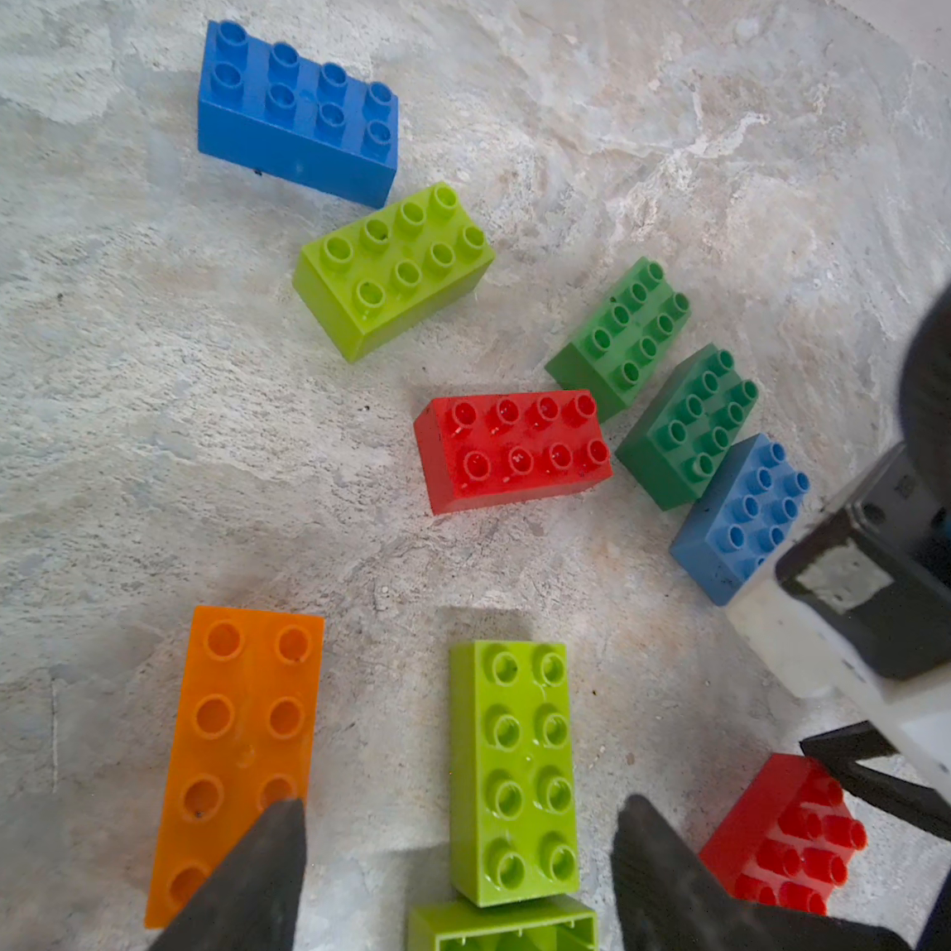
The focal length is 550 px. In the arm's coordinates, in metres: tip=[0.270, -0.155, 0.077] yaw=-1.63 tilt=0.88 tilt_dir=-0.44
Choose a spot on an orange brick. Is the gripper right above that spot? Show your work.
Orange brick: at (253, 660)
Going straight down, the gripper lands at: (362, 774)
Offset right in the image ≈ -0.033 m
Offset up in the image ≈ 0.026 m
Image right, in the arm's axes = (cos(yaw), sin(yaw)) = (cos(-1.63), sin(-1.63)) = (-0.059, -0.998)
Image up, in the arm's axes = (-sin(yaw), cos(yaw)) = (0.998, -0.059)
Move = offset right * image right + offset up * image up = -0.033 * (-0.059, -0.998) + 0.026 * (0.998, -0.059) = (0.028, 0.031) m
Goal = tip + move = (0.270, -0.155) + (0.028, 0.031) = (0.298, -0.124) m
Distance to move = sqrt(0.028^2 + 0.031^2) = 0.042 m
Lined up (within 0.02 m)? 0.042 >= 0.02, so no
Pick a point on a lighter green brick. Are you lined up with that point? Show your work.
Lighter green brick: at (402, 261)
Going straight down, the gripper lands at: (362, 774)
Offset right in the image ≈ -0.002 m
Offset up in the image ≈ 0.139 m
Image right, in the arm's axes = (cos(yaw), sin(yaw)) = (cos(-1.63), sin(-1.63)) = (-0.059, -0.998)
Image up, in the arm's axes = (-sin(yaw), cos(yaw)) = (0.998, -0.059)
Move = offset right * image right + offset up * image up = -0.002 * (-0.059, -0.998) + 0.139 * (0.998, -0.059) = (0.139, -0.006) m
Goal = tip + move = (0.270, -0.155) + (0.139, -0.006) = (0.409, -0.161) m
Distance to move = sqrt(0.139^2 + (-0.006)^2) = 0.139 m
Lined up (within 0.02 m)? 0.139 >= 0.02, so no
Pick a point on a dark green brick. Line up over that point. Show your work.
Dark green brick: at (684, 433)
Going straight down, the gripper lands at: (362, 774)
Offset right in the image ≈ 0.109 m
Offset up in the image ≈ 0.106 m
Image right, in the arm's axes = (cos(yaw), sin(yaw)) = (cos(-1.63), sin(-1.63)) = (-0.059, -0.998)
Image up, in the arm's axes = (-sin(yaw), cos(yaw)) = (0.998, -0.059)
Move = offset right * image right + offset up * image up = 0.109 * (-0.059, -0.998) + 0.106 * (0.998, -0.059) = (0.099, -0.115) m
Goal = tip + move = (0.270, -0.155) + (0.099, -0.115) = (0.369, -0.270) m
Distance to move = sqrt(0.099^2 + (-0.115)^2) = 0.152 m
Already lined up (within 0.02 m)? 0.152 >= 0.02, so no
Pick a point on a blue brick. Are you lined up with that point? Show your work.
Blue brick: at (292, 119)
Going straight down, the gripper lands at: (362, 774)
Offset right in the image ≈ -0.040 m
Offset up in the image ≈ 0.180 m
Image right, in the arm's axes = (cos(yaw), sin(yaw)) = (cos(-1.63), sin(-1.63)) = (-0.059, -0.998)
Image up, in the arm's axes = (-sin(yaw), cos(yaw)) = (0.998, -0.059)
Move = offset right * image right + offset up * image up = -0.040 * (-0.059, -0.998) + 0.180 * (0.998, -0.059) = (0.182, 0.029) m
Goal = tip + move = (0.270, -0.155) + (0.182, 0.029) = (0.452, -0.126) m
Distance to move = sqrt(0.182^2 + 0.029^2) = 0.184 m
Lined up (within 0.02 m)? 0.184 >= 0.02, so no
